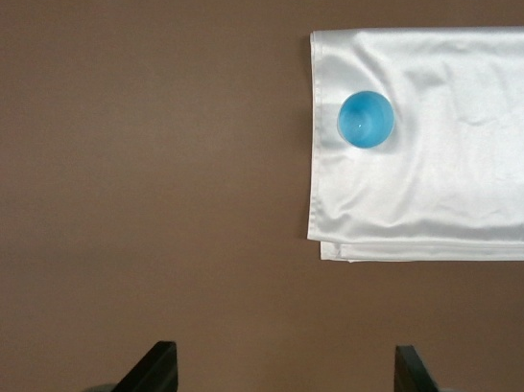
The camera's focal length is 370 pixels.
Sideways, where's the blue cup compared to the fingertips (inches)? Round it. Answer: Approximately 3 in to the right.
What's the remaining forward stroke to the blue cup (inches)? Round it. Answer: 13 in along the approach axis.
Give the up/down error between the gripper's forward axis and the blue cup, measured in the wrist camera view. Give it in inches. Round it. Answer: You need 6 in up.
